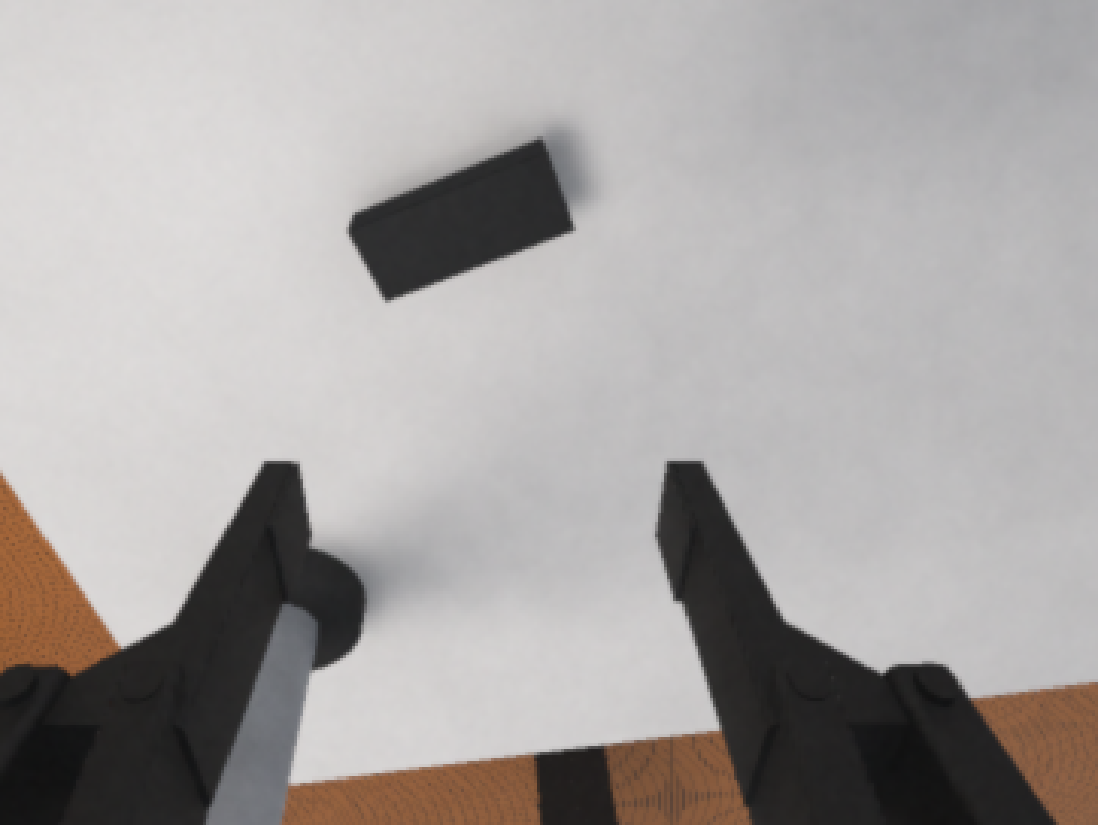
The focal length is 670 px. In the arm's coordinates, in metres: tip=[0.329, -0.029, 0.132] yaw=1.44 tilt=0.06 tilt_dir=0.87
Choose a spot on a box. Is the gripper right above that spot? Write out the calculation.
Box: at (462, 219)
Going straight down, the gripper lands at: (470, 215)
Gap right in the image ≈ -0.003 m
Gap up in the image ≈ -0.001 m
Image right, in the arm's axes = (cos(yaw), sin(yaw)) = (cos(1.44), sin(1.44)) = (0.130, 0.991)
Image up, in the arm's axes = (-sin(yaw), cos(yaw)) = (-0.991, 0.130)
Move = gap right · image right + gap up · image up = -0.003 · (0.130, 0.991) + (-0.001) · (-0.991, 0.130) = (0.001, -0.003) m
Goal = tip + move = (0.329, -0.029) + (0.001, -0.003) = (0.330, -0.032) m
Length of the move = √(0.001² + (-0.003)²) = 0.003 m
Lined up (within 0.02 m)? 0.003 < 0.02, so yes
